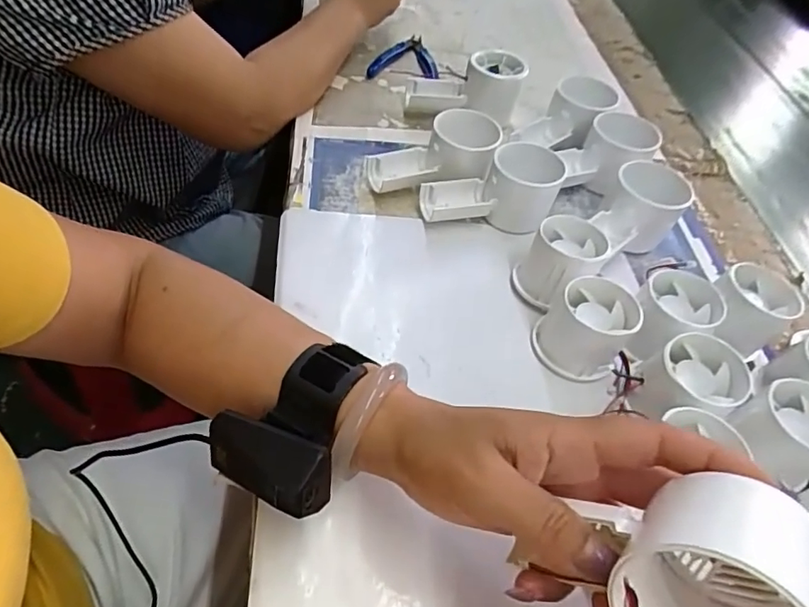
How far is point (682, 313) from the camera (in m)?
0.354
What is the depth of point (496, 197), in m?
0.428
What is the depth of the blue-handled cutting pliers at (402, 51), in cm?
62.3
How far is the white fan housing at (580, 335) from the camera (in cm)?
37.1
